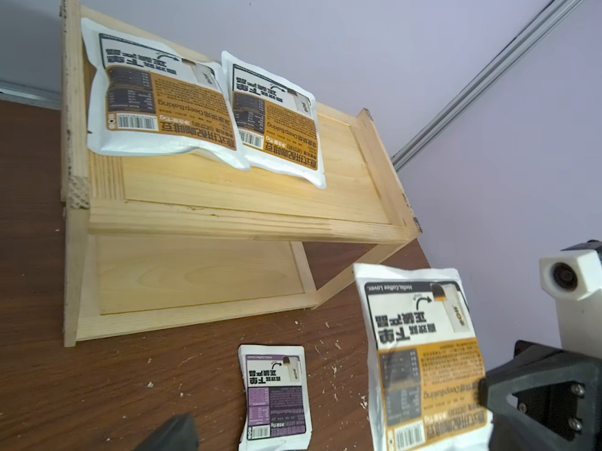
| measured depth of the spot at pixel (x=99, y=394) | 12.5 inches |
| d(the spot at pixel (x=586, y=394), the spot at pixel (x=99, y=394)) | 16.2 inches |
| further back: the spot at pixel (x=571, y=111) or the spot at pixel (x=262, y=34) | the spot at pixel (x=571, y=111) |
| the spot at pixel (x=593, y=10) camera range | 21.1 inches |
| which nearer the spot at pixel (x=416, y=196) or the spot at pixel (x=586, y=394) | the spot at pixel (x=586, y=394) |
| 3D dist the spot at pixel (x=262, y=34) to the spot at pixel (x=416, y=196) | 21.0 inches |
